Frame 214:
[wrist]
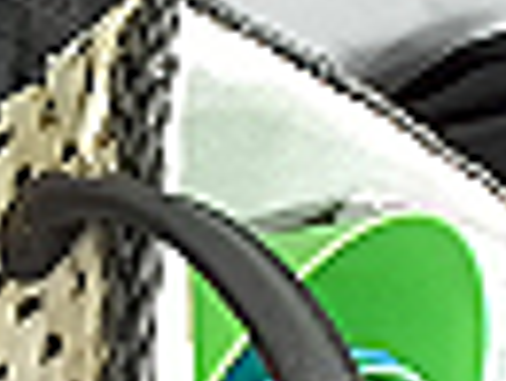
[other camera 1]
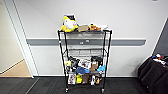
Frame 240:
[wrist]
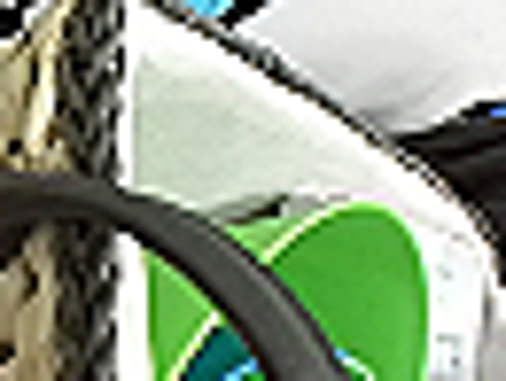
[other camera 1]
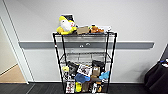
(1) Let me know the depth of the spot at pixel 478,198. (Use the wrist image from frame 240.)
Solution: Approximately 5.3 ft.
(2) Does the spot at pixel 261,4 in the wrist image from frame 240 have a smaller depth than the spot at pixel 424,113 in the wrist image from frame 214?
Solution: Yes.
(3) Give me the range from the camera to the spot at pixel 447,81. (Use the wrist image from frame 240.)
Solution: Approximately 6.3 ft.
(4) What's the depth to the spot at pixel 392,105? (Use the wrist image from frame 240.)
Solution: Approximately 6.5 ft.
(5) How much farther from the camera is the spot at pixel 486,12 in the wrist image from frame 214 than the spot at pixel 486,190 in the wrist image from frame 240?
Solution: 1.1 ft.
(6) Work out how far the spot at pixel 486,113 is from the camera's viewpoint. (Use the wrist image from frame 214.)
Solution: Approximately 5.7 ft.
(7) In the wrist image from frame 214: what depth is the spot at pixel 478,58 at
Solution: Approximately 5.9 ft.
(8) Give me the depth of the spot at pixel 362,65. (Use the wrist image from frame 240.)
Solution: Approximately 5.9 ft.
